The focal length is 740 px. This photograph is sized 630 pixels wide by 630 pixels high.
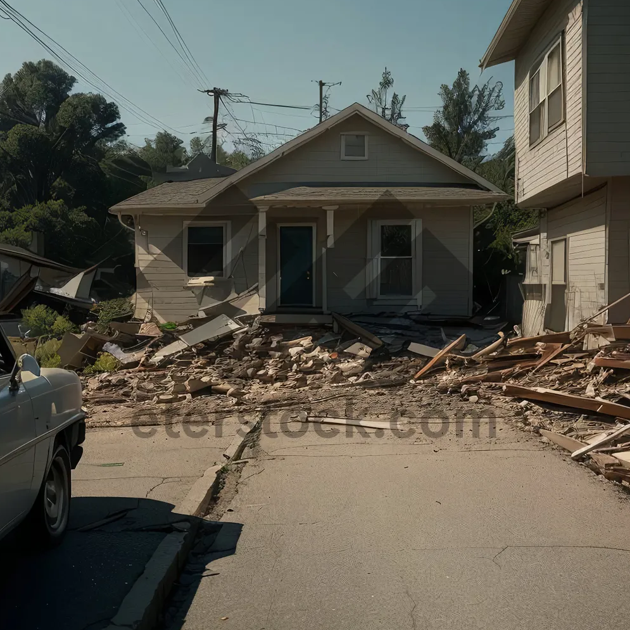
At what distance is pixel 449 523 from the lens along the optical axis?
6008 mm

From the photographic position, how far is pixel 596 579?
15.6 feet

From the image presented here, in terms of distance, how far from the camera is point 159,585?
4606 millimetres

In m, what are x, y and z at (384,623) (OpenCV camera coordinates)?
(0.39, 1.74, 4.21)

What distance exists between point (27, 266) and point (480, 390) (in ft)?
81.5

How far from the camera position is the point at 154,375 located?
48.8 ft

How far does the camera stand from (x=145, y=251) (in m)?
20.9

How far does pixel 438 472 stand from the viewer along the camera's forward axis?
7.72 meters

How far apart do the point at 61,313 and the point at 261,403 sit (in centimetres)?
1330

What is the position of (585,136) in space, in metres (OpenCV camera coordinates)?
(4.63, -3.05, 12.60)

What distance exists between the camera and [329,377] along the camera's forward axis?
1390 centimetres

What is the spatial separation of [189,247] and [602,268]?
1126cm

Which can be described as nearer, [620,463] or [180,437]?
[620,463]

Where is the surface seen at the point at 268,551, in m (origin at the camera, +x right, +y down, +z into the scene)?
(-0.34, 1.74, 5.46)

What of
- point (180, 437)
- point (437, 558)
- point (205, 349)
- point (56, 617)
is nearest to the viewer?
point (56, 617)

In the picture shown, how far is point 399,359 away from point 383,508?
850 cm

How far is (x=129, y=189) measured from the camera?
5270 centimetres

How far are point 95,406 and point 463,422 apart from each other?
20.6 ft

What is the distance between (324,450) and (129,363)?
8.26 meters

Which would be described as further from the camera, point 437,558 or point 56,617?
point 437,558

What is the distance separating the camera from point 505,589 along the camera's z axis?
15.2ft

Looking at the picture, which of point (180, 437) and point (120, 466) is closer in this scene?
point (120, 466)

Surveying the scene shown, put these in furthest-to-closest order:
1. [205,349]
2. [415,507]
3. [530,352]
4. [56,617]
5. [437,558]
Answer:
1. [205,349]
2. [530,352]
3. [415,507]
4. [437,558]
5. [56,617]
